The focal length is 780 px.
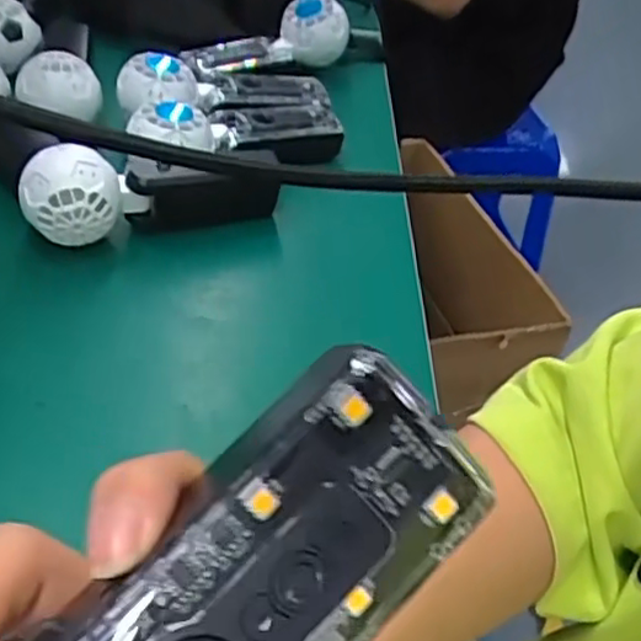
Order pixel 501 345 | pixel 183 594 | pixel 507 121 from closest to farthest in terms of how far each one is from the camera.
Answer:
pixel 183 594, pixel 501 345, pixel 507 121

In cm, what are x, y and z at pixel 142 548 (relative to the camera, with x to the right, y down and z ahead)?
(-3.3, 4.2, 14.4)

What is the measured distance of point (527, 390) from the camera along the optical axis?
15.17 inches

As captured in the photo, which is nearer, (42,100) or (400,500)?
(400,500)

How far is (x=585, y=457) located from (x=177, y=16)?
0.67m

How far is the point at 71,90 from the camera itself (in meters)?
0.61

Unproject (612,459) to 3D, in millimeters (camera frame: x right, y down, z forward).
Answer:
(130, 62, 347)

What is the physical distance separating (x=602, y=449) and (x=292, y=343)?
34.8 centimetres

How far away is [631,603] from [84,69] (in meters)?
0.52

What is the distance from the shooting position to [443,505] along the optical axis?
0.16 metres

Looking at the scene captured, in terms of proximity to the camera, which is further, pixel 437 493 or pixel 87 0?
pixel 87 0

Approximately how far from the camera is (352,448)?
157 millimetres

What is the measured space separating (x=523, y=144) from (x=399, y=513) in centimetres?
135.6

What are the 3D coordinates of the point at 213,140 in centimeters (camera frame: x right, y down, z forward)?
(-8.1, -13.5, 58.6)

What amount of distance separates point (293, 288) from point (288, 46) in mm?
260

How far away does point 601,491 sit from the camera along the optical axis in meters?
0.35

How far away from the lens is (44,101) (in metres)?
0.60

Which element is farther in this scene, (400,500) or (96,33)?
(96,33)

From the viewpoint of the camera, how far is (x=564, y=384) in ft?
1.21

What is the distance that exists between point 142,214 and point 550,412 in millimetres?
312

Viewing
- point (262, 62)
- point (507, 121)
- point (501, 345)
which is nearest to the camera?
point (262, 62)

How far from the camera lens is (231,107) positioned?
631 mm

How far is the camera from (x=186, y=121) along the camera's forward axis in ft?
1.83
